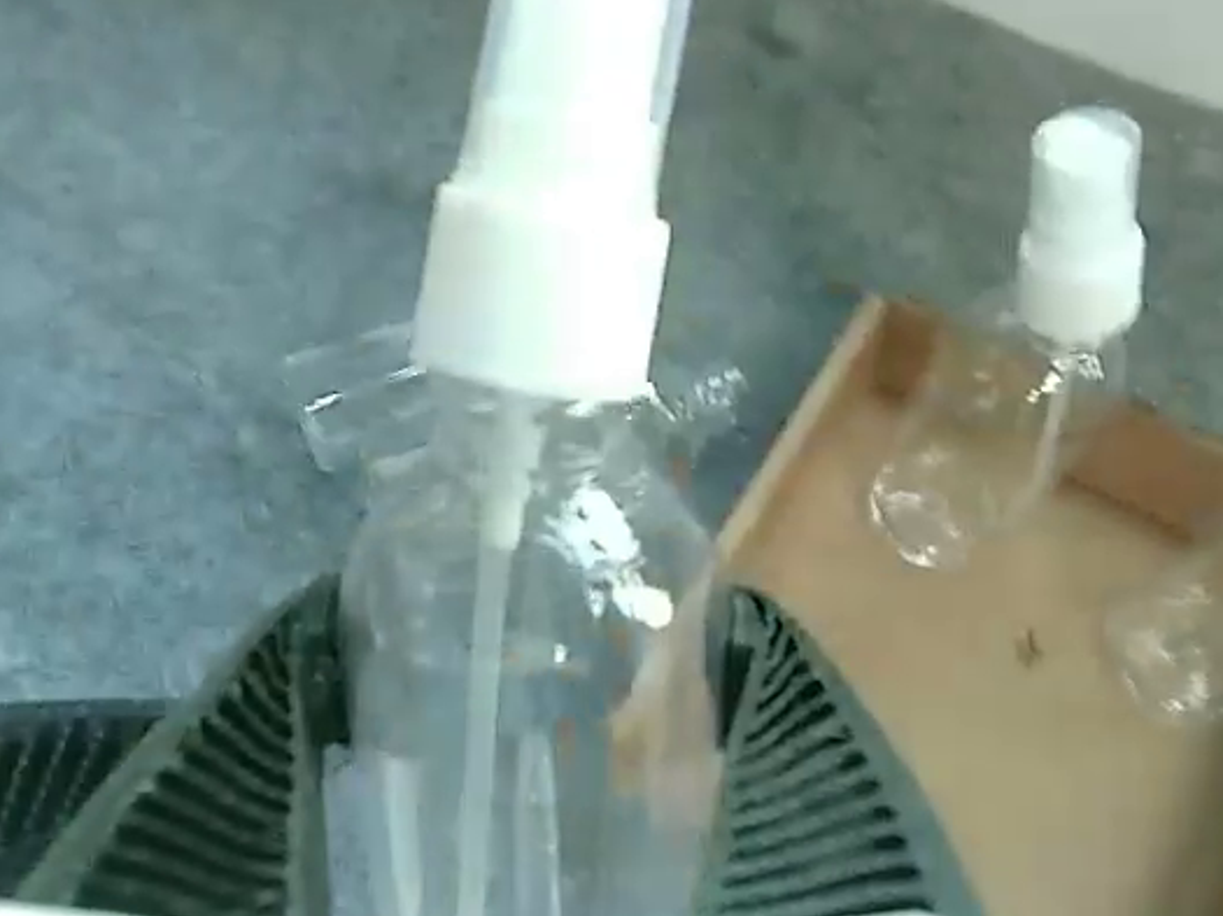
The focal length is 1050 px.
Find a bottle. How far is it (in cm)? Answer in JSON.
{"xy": [1028, 374], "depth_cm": 23.0}
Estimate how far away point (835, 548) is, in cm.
30.2
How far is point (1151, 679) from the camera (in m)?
0.281
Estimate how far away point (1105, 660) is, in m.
0.284
